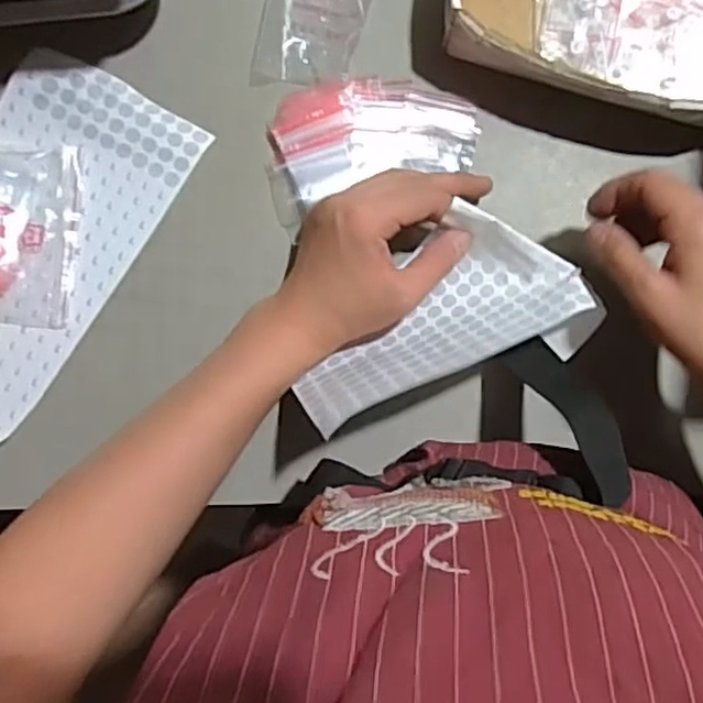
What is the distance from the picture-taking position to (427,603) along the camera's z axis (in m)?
0.236

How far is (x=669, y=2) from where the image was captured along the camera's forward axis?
0.457 m

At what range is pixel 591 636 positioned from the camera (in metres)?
0.219

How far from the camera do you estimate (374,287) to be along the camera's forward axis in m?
0.418

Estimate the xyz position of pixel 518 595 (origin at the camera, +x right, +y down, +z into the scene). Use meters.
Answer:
(0.056, 0.077, 0.234)

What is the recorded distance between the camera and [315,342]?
0.443 metres

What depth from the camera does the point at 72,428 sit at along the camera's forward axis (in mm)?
501

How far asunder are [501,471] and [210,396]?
0.167 meters

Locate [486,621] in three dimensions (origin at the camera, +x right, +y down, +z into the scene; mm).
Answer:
(44, 82, 227)

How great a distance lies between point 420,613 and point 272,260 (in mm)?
307

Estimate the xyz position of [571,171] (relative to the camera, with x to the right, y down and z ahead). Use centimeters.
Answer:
(15.9, -13.0, 47.9)

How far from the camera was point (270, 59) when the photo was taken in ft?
1.608

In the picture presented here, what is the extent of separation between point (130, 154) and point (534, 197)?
10.71 inches

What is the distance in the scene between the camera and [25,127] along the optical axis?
0.501 meters

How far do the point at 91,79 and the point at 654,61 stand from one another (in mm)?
381

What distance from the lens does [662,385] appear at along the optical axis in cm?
47.8

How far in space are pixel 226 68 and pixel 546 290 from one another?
0.873ft

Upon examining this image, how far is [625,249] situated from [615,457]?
0.117 metres
